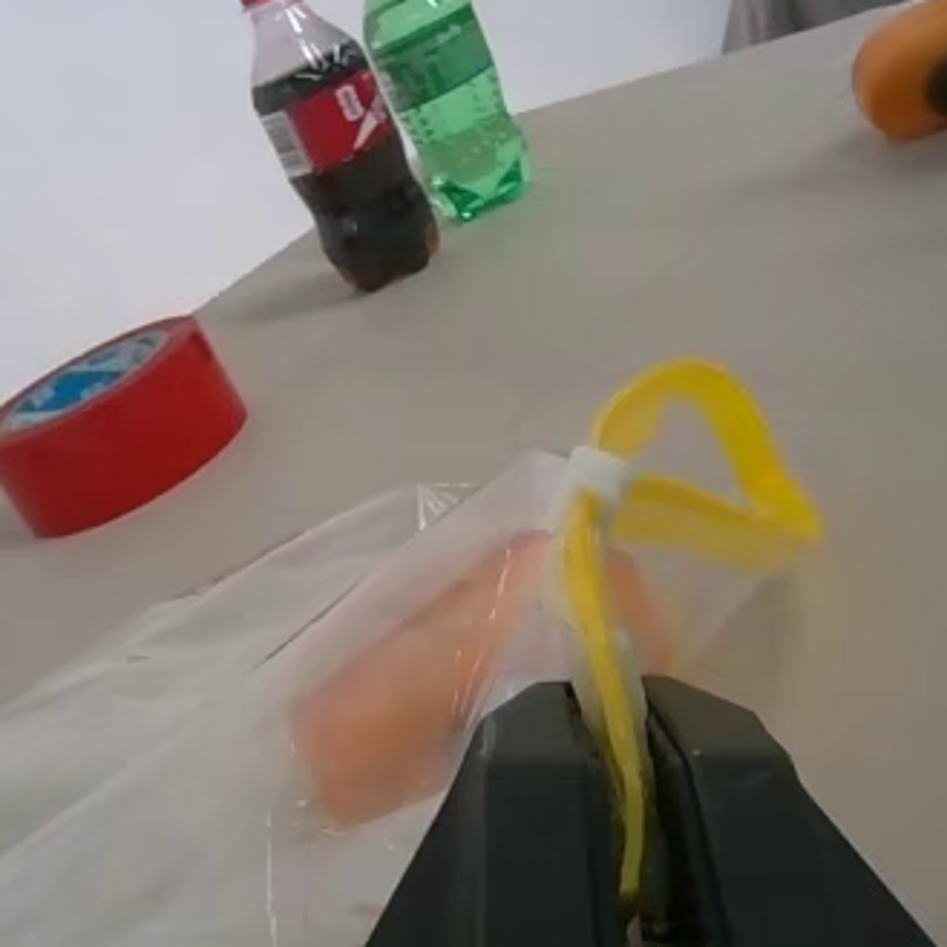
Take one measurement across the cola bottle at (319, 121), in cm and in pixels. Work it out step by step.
Real span ~ 5.8 cm
Edge pixels: (271, 145), (380, 93)
Apparent span = sqrt((380 - 271)**2 + (145 - 93)**2) = 121 px
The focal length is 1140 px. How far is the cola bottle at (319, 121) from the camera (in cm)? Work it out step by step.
Distance from the camera = focal length * real span / apparent span = 1140 * 5.8 / 121 = 54.6 cm
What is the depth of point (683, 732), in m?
0.081
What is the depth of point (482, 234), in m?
0.594
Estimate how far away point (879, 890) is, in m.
0.069
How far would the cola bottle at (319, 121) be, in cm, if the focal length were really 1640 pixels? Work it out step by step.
Distance from the camera = focal length * real span / apparent span = 1640 * 5.8 / 121 = 78.6 cm
